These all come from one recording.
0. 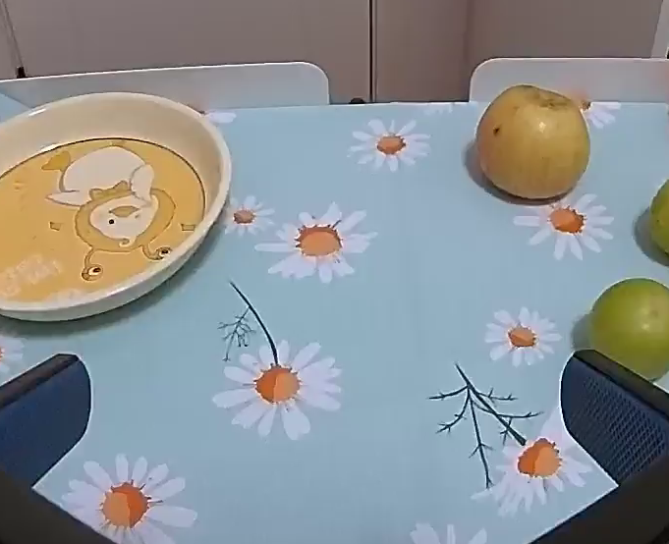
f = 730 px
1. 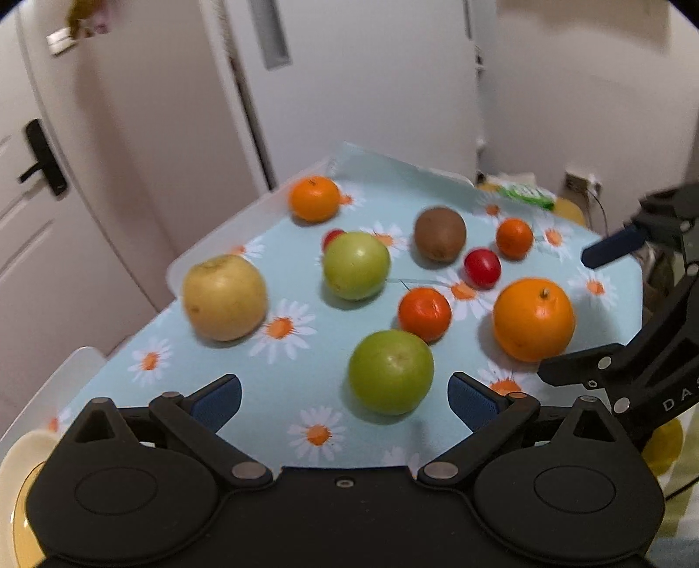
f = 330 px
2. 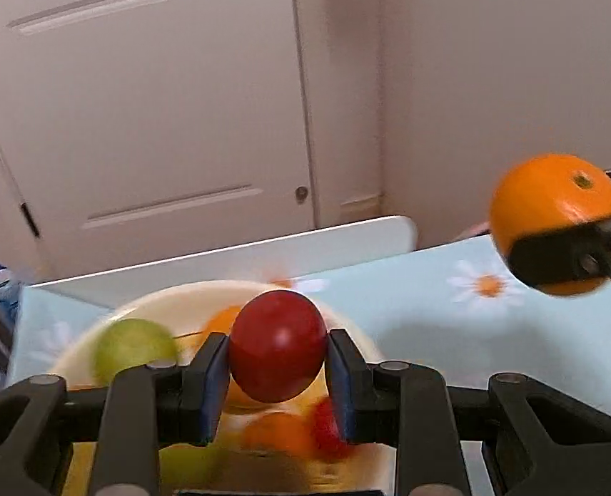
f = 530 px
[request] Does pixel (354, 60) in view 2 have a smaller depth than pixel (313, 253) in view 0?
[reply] No.
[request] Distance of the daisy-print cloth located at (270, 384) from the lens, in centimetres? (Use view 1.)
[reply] 23.3
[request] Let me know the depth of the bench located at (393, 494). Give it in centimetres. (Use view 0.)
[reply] 32.6
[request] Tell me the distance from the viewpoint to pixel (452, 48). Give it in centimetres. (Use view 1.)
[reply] 69.0
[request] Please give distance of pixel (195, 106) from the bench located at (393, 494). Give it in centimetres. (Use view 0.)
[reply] 32.8
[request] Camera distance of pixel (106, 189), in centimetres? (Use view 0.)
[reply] 46.9
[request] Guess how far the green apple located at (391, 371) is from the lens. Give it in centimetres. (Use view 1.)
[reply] 17.5
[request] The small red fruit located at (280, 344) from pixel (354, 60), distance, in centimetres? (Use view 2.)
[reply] 118.9
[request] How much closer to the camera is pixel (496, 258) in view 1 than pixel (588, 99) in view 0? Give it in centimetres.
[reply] 27.6
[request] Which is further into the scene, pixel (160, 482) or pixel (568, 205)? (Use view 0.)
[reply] pixel (568, 205)
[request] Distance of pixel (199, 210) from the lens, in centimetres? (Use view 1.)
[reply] 65.8
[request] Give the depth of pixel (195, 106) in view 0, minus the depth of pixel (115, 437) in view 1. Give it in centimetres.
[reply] 46.4
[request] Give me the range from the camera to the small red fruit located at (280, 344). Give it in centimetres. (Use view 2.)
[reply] 13.7
